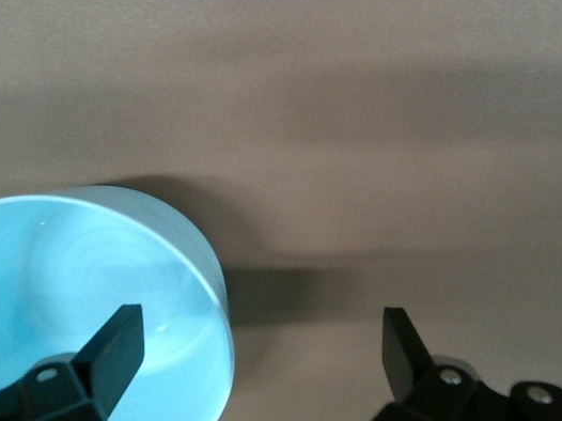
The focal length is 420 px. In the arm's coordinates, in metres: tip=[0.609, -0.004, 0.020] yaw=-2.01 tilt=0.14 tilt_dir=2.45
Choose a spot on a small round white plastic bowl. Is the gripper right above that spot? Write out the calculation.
Small round white plastic bowl: pixel (46, 265)
Spot straight below the gripper: (271, 285)
Error right in the image: about -0.100 m
Error up in the image: about 0.011 m
Image right, in the arm's axes = (cos(yaw), sin(yaw)) = (cos(-2.01), sin(-2.01)) = (-0.425, -0.905)
Image up, in the arm's axes = (-sin(yaw), cos(yaw)) = (0.905, -0.425)
Move = error right * image right + error up * image up = -0.100 * (-0.425, -0.905) + 0.011 * (0.905, -0.425) = (0.052, 0.086) m
Goal = tip + move = (0.609, -0.004) + (0.052, 0.086) = (0.661, 0.082) m
Length of the move = sqrt(0.052^2 + 0.086^2) = 0.100 m
Lined up (within 0.02 m)? 0.100 >= 0.02, so no
